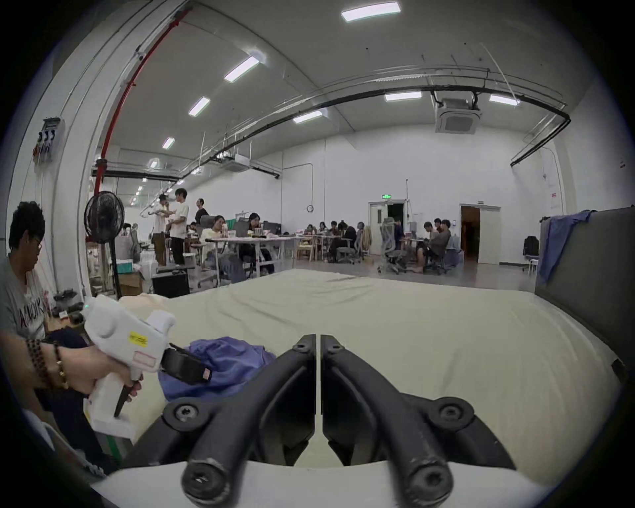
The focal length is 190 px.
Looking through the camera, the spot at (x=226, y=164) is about 5.75m away.
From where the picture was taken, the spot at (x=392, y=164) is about 6.38m away.
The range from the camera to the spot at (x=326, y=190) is 7.88m.
